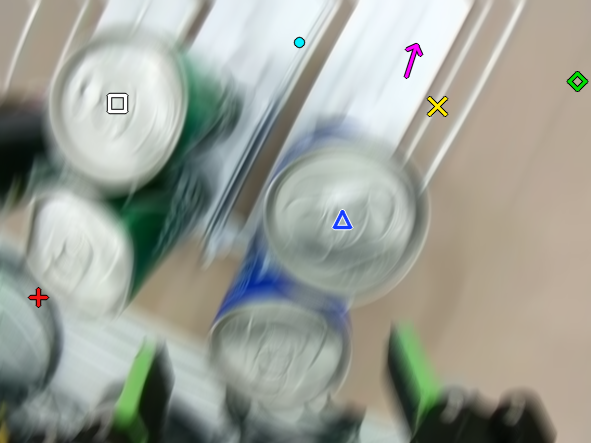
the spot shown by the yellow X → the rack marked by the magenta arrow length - 4.3 centimetres.
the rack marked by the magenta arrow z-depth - 22.1 centimetres.
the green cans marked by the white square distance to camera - 10.9 centimetres.
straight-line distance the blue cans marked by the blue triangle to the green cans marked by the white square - 7.7 centimetres.
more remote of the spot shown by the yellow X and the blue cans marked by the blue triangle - The spot shown by the yellow X.
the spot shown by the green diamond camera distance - 22.7 centimetres.
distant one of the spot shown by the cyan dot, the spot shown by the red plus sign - The spot shown by the red plus sign.
